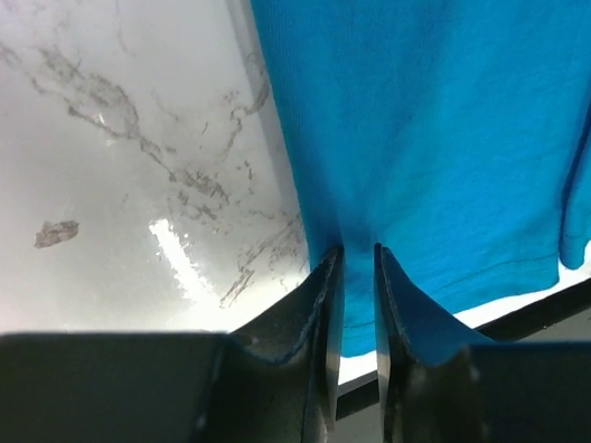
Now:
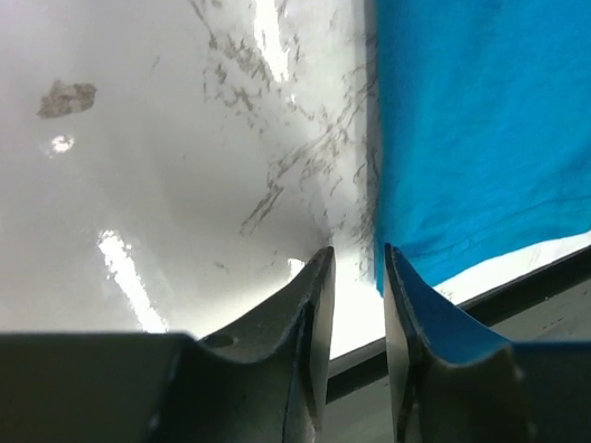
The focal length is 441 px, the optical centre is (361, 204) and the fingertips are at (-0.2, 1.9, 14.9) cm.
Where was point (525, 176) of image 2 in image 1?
[475, 243]
